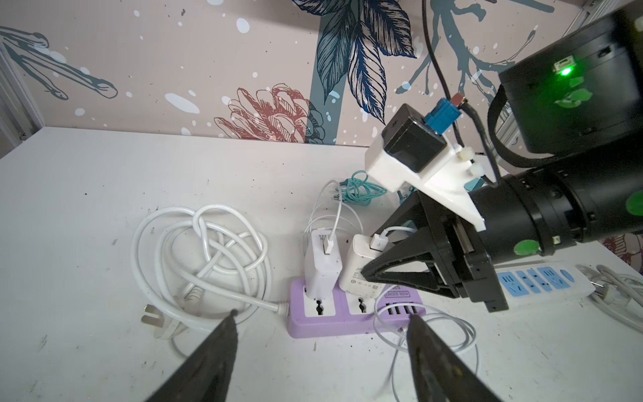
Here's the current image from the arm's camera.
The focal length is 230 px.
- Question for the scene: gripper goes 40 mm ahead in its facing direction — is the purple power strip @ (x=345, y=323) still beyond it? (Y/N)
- Y.
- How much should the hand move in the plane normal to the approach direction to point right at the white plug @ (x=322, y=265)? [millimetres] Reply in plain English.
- Shift 3 mm right and 68 mm down.
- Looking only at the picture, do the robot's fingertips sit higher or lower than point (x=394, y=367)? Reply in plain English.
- In the picture, the robot's fingertips appear higher than point (x=394, y=367).
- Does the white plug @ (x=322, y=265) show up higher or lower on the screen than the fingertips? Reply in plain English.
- The white plug @ (x=322, y=265) is higher in the image.
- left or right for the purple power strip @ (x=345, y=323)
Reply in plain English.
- My answer: right.
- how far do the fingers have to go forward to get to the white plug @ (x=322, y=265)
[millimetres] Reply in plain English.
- Approximately 106 mm.
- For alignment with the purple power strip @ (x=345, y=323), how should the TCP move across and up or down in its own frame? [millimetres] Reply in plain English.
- It's 26 mm right and 131 mm down.
